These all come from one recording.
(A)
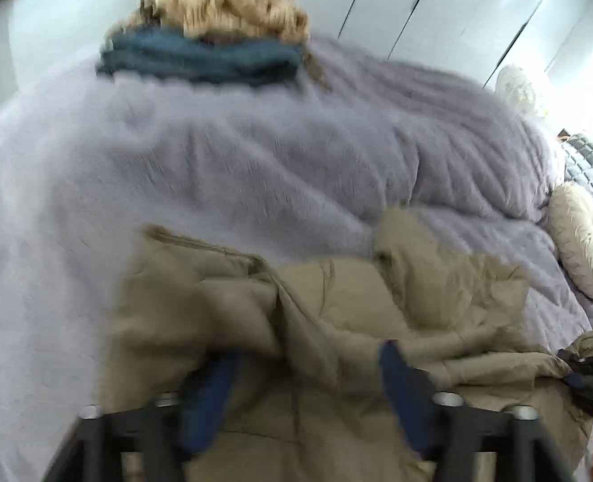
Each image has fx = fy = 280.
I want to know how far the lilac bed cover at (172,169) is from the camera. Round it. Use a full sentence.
The depth at the lilac bed cover at (172,169) is 21 centimeters.

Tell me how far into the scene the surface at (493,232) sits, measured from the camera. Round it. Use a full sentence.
The image puts the surface at (493,232) at a depth of 44 centimeters.

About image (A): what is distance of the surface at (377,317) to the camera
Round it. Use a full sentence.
The z-distance from the camera to the surface at (377,317) is 21 centimeters.

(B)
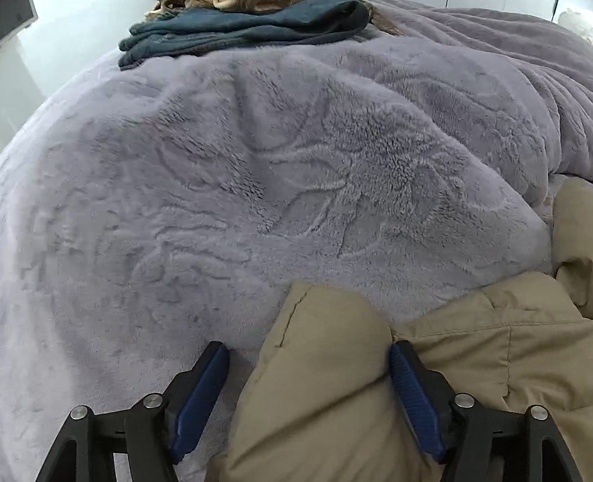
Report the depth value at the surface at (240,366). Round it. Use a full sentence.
From where the picture was taken, the surface at (240,366) is about 10 centimeters away.

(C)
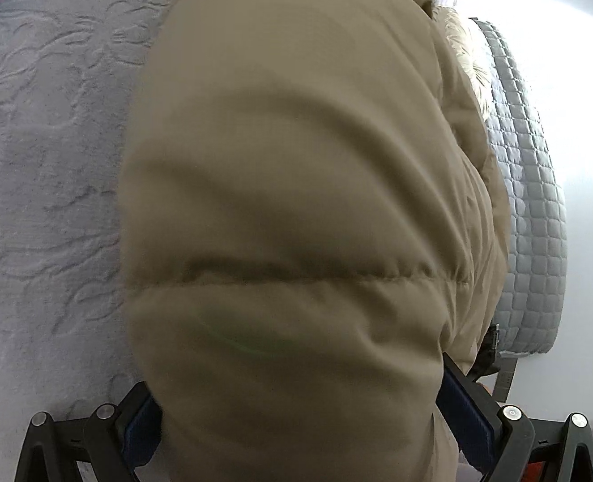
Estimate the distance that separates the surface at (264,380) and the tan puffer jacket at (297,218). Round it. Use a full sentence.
The Euclidean distance from the surface at (264,380) to the tan puffer jacket at (297,218) measures 4 centimeters.

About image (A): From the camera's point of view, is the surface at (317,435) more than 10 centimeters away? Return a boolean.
true

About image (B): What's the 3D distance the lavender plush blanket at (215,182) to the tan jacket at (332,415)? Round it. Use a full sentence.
Measured in 3D, the distance from the lavender plush blanket at (215,182) to the tan jacket at (332,415) is 9 centimeters.

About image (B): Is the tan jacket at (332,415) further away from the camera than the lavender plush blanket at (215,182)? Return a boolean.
false

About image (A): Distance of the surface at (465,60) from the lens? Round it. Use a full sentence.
The estimated depth of the surface at (465,60) from the camera is 140 centimeters.

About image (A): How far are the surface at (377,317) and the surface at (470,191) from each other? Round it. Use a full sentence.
The actual distance between the surface at (377,317) and the surface at (470,191) is close to 37 centimeters.

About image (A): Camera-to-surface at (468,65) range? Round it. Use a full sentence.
Looking through the camera, the surface at (468,65) is about 142 centimeters away.

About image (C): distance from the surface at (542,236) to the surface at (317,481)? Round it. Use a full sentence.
The distance of the surface at (542,236) from the surface at (317,481) is about 114 centimeters.

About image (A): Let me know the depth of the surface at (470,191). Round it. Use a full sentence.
The distance from the camera to the surface at (470,191) is 43 centimeters.

